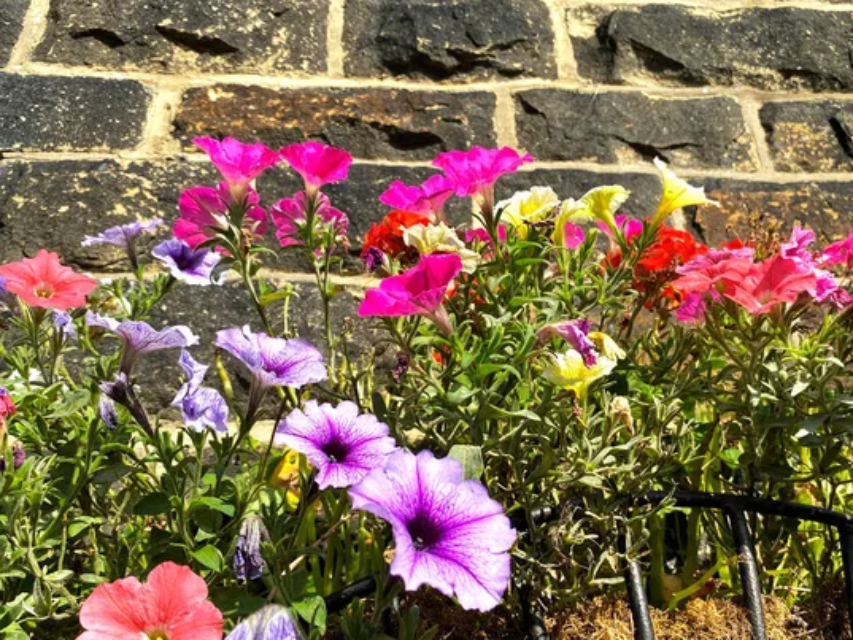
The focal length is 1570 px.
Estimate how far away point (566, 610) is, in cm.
87.9
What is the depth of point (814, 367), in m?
0.922
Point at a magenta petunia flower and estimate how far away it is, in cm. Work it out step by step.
Position in the image: (440, 528)
Endpoints: (385, 466), (502, 596)
Apparent span = sqrt((502 - 385)^2 + (596 - 466)^2) = 175 px
Actual span ≈ 8.2 cm
Distance = focal length * actual span / apparent span = 1570 * 8.2 / 175 = 73.6 cm
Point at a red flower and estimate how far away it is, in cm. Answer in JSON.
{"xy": [148, 629], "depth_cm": 75.1}
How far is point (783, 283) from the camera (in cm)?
90.3
